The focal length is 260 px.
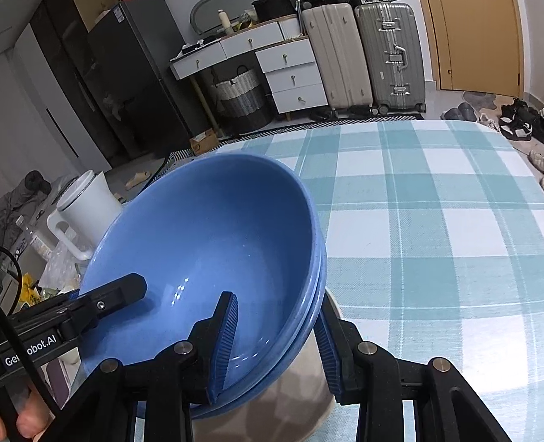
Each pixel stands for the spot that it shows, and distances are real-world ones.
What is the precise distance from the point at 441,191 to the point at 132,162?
3.092m

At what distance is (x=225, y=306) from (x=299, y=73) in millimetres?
1838

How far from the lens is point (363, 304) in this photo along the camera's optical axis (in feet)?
0.833

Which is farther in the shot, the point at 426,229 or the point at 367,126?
the point at 367,126

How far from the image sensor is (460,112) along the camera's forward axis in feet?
4.078

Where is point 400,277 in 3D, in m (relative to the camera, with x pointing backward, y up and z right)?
(-0.260, -0.064, 0.147)

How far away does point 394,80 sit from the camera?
4.577 feet

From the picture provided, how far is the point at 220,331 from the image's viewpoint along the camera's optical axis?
0.087 metres

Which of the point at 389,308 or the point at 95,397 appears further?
the point at 389,308

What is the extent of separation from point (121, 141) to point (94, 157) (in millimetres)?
674

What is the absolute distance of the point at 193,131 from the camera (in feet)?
7.013

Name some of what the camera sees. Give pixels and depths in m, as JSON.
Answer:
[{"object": "plate", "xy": [261, 428], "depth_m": 0.161}]

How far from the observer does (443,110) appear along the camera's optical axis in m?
1.459

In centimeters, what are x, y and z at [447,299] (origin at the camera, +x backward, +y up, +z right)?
(-21.9, -8.2, 19.2)

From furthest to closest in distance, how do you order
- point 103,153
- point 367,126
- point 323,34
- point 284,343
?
1. point 103,153
2. point 323,34
3. point 367,126
4. point 284,343

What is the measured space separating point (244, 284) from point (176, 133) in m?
2.319

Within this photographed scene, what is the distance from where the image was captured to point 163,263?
7.67 inches

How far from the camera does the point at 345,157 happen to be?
1.499 feet
